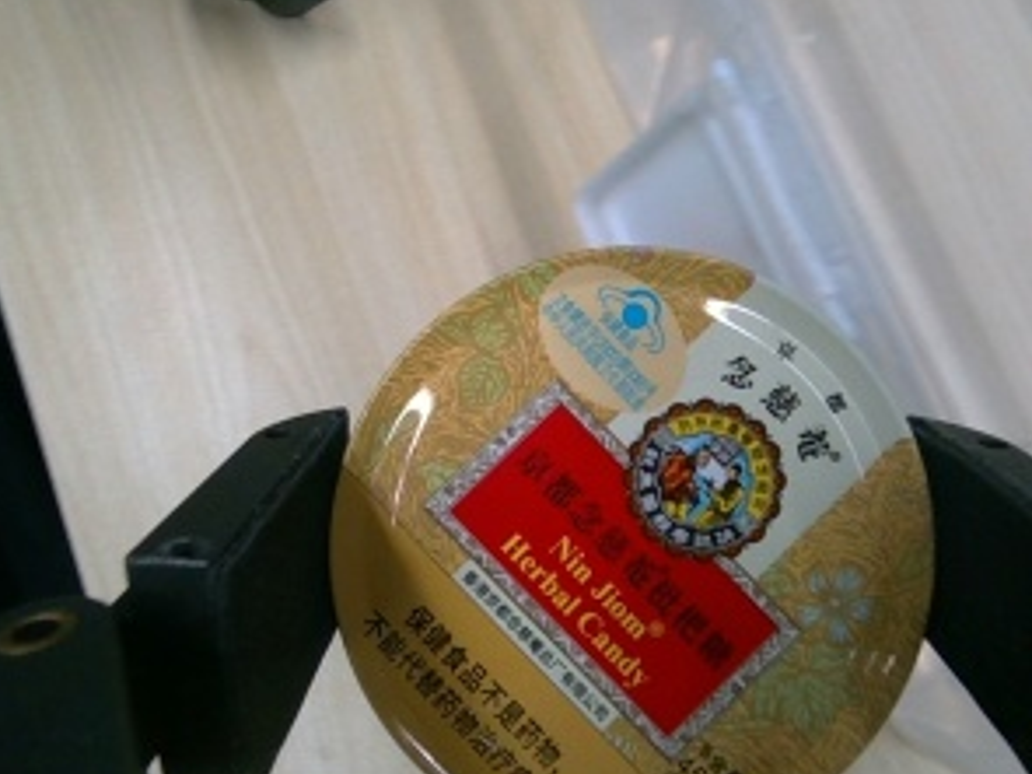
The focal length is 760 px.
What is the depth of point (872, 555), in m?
0.075
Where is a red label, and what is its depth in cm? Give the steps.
Pixel: (652, 607)
Edge pixels: (505, 457), (724, 684)
Size in the image = √((724 − 505)² + (684 − 457)²) = 315 px
Real size ≈ 3.1 cm
Depth = focal length × real size / size in the image = 760 × 3.1 / 315 = 7.5 cm
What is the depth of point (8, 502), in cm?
28.7
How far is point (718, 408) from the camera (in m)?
0.076
